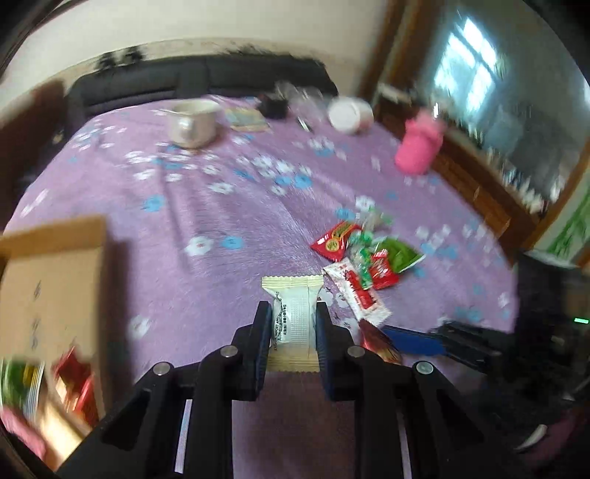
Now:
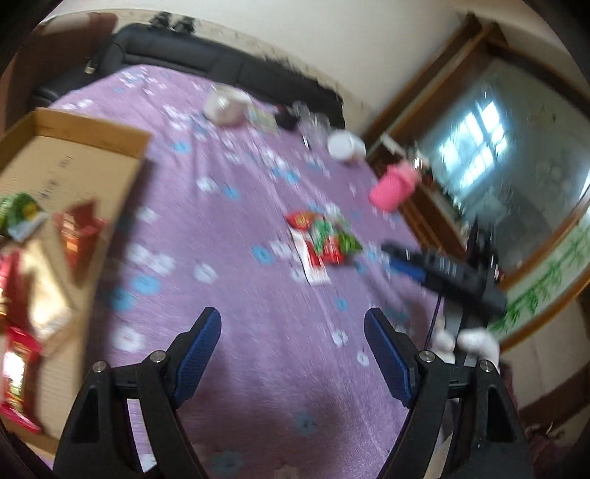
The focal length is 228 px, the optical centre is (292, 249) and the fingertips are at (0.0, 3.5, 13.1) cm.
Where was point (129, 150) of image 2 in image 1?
[89, 242]
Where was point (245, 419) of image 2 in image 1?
out of view
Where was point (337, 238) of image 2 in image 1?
[386, 256]
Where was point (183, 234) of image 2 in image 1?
[189, 340]
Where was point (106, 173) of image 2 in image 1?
[75, 285]
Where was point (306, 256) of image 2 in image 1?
[353, 296]
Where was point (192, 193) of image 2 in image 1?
[183, 269]
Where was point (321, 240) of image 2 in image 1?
[365, 264]
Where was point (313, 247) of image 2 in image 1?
[358, 279]
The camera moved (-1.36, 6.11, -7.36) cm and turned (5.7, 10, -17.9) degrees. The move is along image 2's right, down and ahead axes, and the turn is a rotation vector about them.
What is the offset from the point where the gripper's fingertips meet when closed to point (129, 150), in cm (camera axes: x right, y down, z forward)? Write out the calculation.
Same point in image 1: (89, 242)
Lens distortion: too large to triangulate
Estimated depth ≈ 19.3 cm
Right of the camera ≈ -18.7 cm
Down from the camera ≈ -11.4 cm
Offset = (right, down, depth) - fingertips = (-18.7, -11.4, 19.3) - (0.0, 3.5, 13.1) = (-18.7, -14.9, 6.2) cm
If I closed now, would that point be between the fingertips? no
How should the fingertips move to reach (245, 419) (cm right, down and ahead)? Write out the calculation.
Same point in image 1: out of view, so can't triangulate
Estimated depth ≈ 12.3 cm
Right of the camera ≈ -3.2 cm
Down from the camera ≈ 11.8 cm
Offset = (right, down, depth) - fingertips = (-3.2, 11.8, 12.3) - (0.0, 3.5, 13.1) = (-3.2, 8.3, -0.8) cm
If I closed now, would that point be between the fingertips? no
